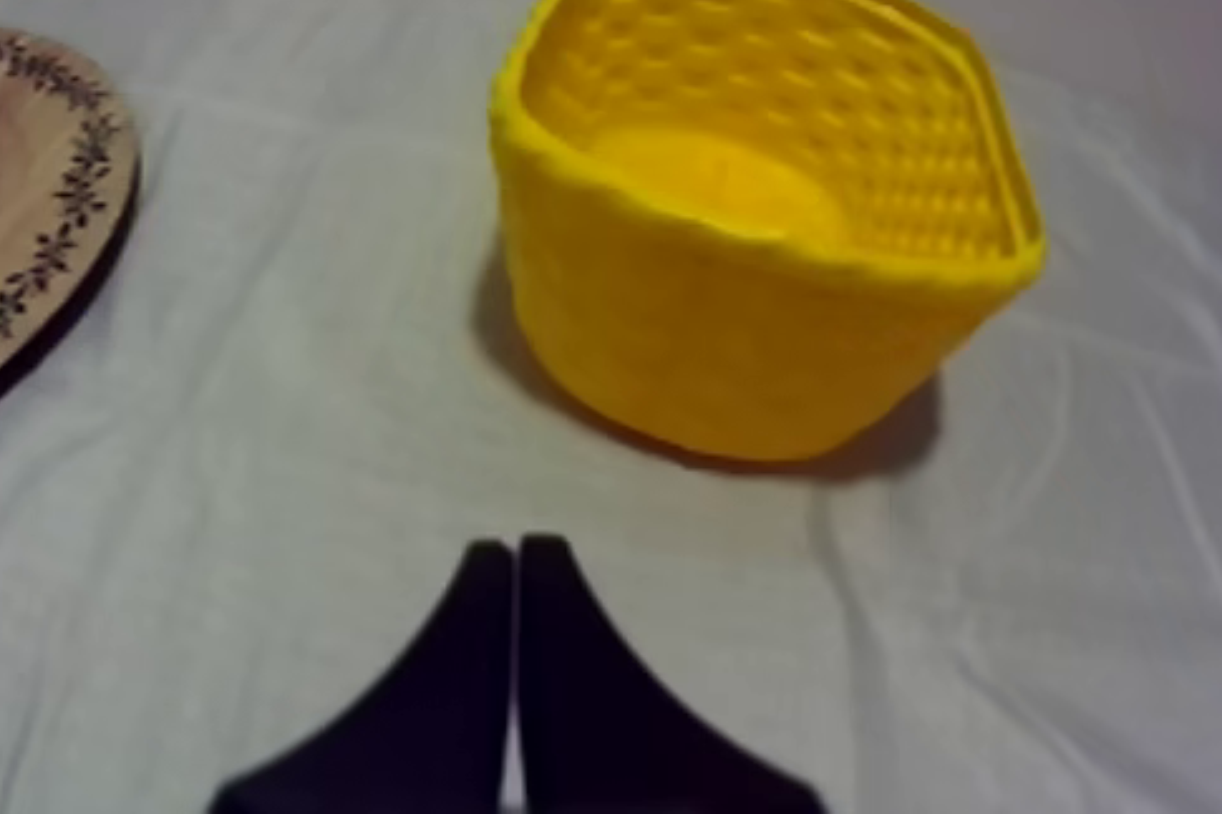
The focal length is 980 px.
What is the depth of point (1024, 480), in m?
0.35
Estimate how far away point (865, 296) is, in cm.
25.9
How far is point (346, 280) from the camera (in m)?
0.36
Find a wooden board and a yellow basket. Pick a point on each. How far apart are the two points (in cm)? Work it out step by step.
Wooden board: at (23, 233), depth ≈ 34.0 cm
Yellow basket: at (699, 288), depth ≈ 26.9 cm
Gap in the image plane ≈ 24.8 cm
Depth gap = 34.0 − 26.9 = 7.1 cm
Total distance = √(gap in the image plane² + depth gap²) = √(24.8² + 7.1²) = 25.8 cm
